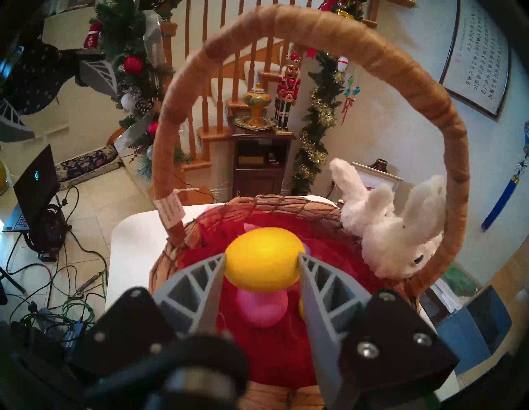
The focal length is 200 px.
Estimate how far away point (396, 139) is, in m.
1.10
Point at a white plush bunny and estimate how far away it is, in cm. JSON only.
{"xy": [392, 229], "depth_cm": 16.0}
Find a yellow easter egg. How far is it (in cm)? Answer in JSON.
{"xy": [261, 257], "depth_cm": 11.4}
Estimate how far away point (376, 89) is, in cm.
102.6
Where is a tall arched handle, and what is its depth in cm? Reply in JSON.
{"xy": [309, 31], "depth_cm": 6.6}
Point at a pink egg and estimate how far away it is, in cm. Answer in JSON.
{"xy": [261, 309], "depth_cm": 13.4}
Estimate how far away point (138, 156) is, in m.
0.95
